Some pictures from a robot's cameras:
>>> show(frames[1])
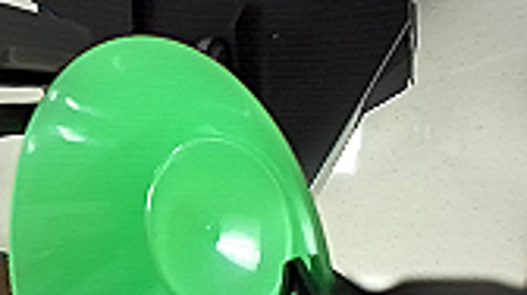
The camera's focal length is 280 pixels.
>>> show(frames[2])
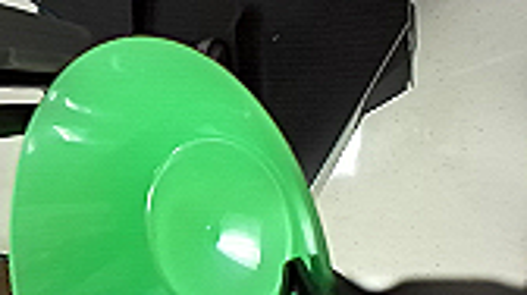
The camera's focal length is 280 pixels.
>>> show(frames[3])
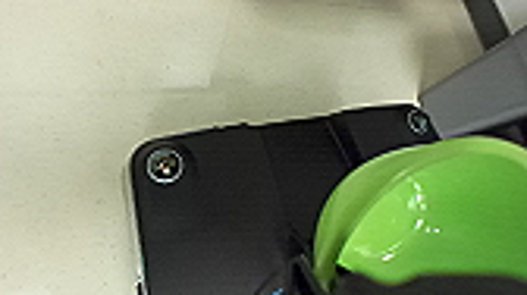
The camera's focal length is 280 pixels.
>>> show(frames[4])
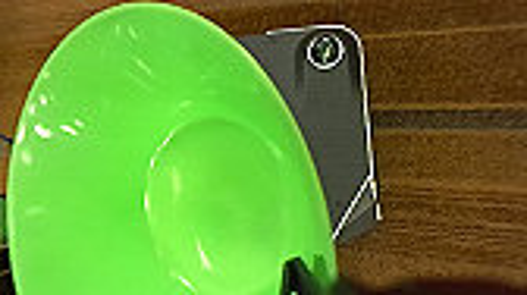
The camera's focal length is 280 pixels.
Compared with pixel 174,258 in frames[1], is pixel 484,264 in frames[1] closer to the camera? nope
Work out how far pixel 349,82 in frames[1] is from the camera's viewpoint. 14.7in
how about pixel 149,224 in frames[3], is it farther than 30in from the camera nope
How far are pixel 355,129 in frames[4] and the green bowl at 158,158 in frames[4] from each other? 12.1in
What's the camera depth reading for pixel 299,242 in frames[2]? 4.7in
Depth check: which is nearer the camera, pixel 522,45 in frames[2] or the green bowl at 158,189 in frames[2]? the green bowl at 158,189 in frames[2]
